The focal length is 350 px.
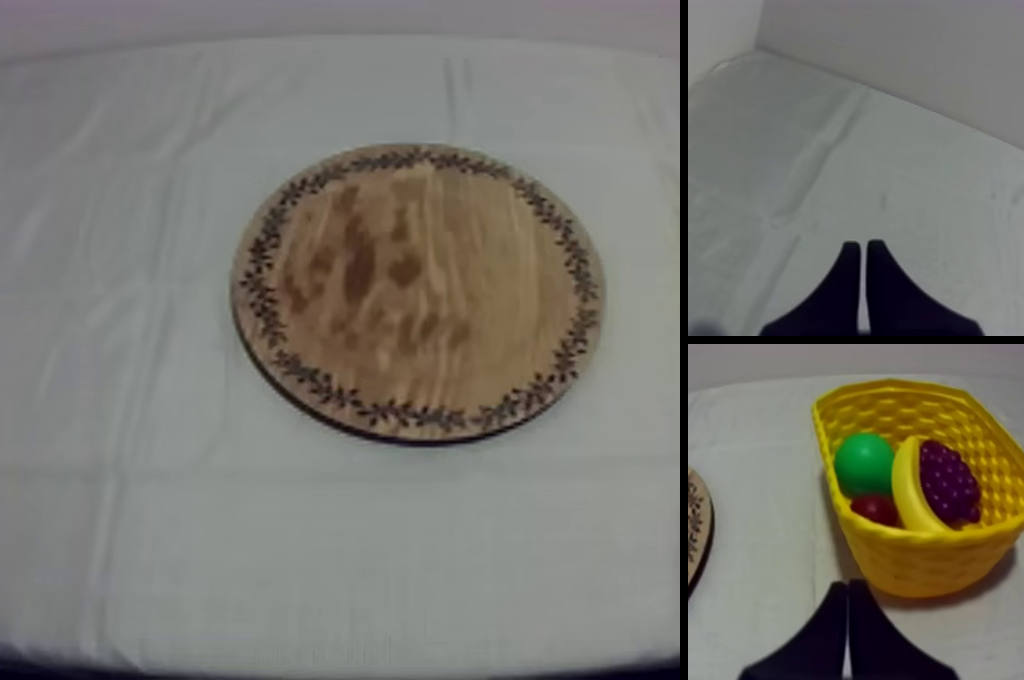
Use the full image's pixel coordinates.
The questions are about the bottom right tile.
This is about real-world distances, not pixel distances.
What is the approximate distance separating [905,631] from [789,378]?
0.48 metres

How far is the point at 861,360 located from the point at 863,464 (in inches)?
12.74

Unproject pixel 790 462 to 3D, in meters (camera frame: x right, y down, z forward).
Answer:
(-0.081, -0.061, 0.420)

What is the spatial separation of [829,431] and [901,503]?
4.30 inches

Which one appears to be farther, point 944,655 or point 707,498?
point 707,498

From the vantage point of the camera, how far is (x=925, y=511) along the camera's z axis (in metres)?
0.30

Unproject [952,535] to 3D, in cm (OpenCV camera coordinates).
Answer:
(6.1, 1.4, 21.4)

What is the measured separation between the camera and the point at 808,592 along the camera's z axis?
0.30m

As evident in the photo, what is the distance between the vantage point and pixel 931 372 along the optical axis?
1.974 ft

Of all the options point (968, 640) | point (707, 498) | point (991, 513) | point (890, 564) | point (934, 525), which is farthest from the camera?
point (707, 498)

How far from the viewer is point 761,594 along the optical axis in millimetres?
295

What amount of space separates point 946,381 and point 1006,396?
0.11m

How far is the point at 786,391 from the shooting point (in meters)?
0.55

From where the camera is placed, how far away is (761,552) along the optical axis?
326 mm

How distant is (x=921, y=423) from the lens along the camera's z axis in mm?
390

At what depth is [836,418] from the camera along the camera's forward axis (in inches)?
14.09

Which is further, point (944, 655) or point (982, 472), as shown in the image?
point (982, 472)
